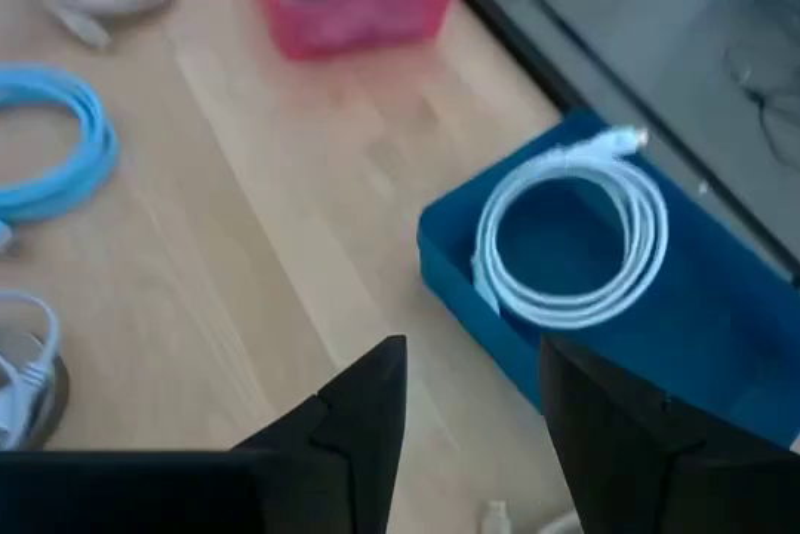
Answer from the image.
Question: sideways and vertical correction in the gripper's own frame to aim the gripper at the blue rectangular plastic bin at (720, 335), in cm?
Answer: right: 22.8 centimeters, then down: 12.9 centimeters

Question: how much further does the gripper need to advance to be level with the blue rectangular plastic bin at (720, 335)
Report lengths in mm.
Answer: roughly 248 millimeters

